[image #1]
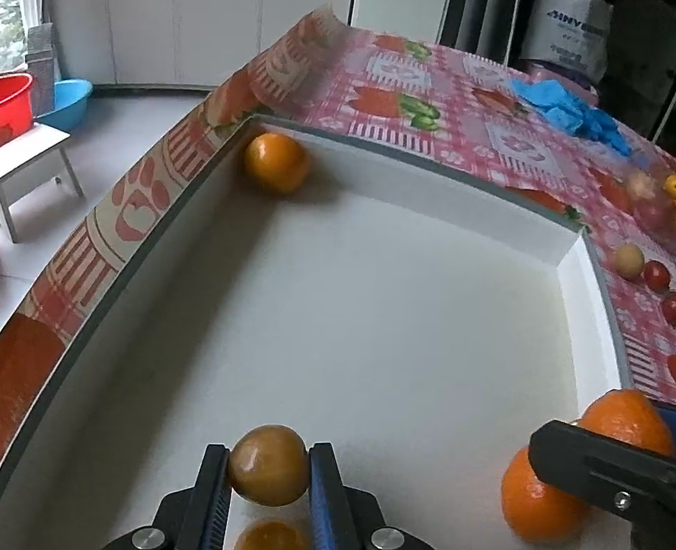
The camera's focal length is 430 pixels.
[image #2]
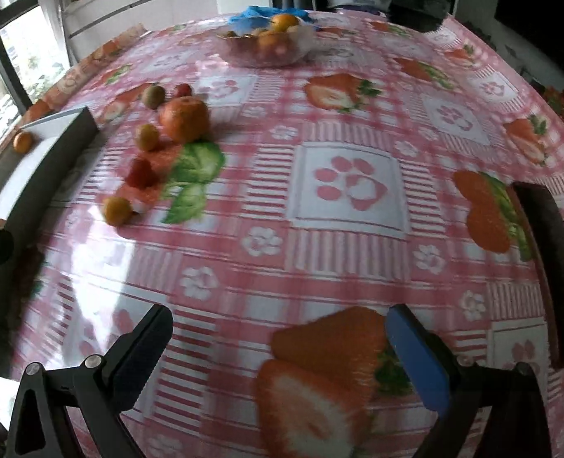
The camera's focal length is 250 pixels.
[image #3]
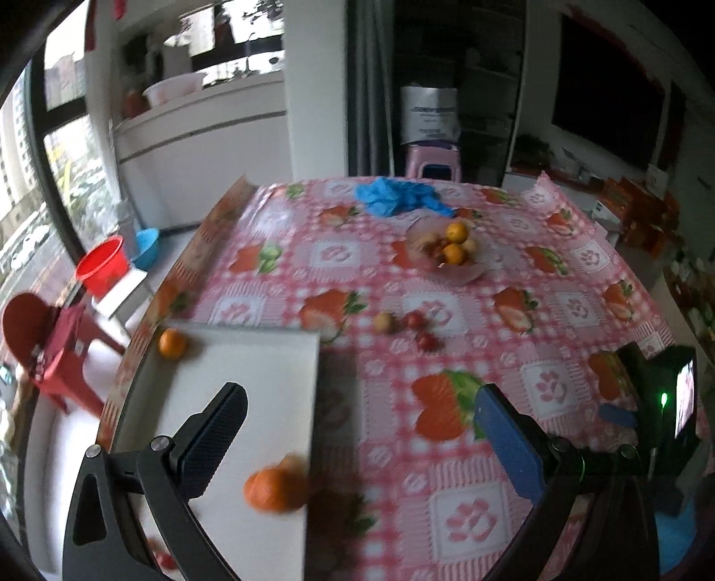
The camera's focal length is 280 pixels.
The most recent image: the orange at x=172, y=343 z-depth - 266 mm
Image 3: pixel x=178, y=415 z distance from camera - 233 mm
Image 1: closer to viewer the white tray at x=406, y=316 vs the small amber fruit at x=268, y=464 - the small amber fruit
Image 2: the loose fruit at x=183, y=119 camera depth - 163 mm
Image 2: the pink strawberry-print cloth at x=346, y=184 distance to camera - 157 mm
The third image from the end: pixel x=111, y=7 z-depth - 1207 mm
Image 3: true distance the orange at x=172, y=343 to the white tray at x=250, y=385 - 111 mm
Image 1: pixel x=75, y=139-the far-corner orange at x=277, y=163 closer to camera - the far-corner orange at x=277, y=163
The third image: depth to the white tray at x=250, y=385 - 266 mm
